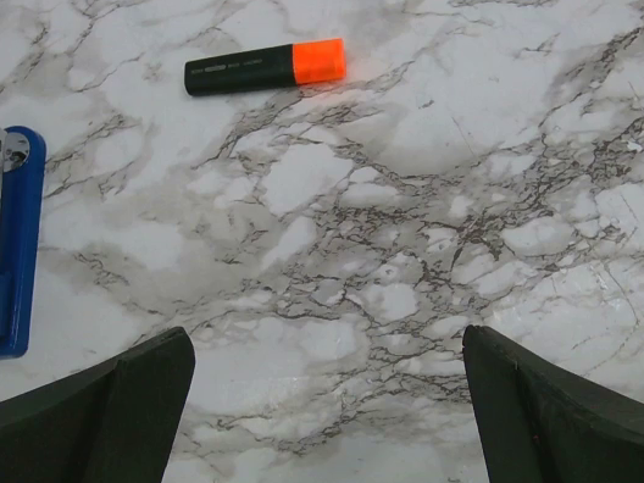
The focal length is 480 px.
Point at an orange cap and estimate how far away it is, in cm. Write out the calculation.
Position in the image: (320, 61)
Endpoints: (293, 65), (343, 58)
Size in pixels = sqrt((343 - 293)^2 + (65 - 58)^2) = 50 px
True size ≈ 3.1 cm
Depth = focal length * true size / size in pixels = 480 * 3.1 / 50 = 29.8 cm
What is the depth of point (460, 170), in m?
0.291
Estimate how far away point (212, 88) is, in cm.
30.9
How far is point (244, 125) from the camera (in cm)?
31.0
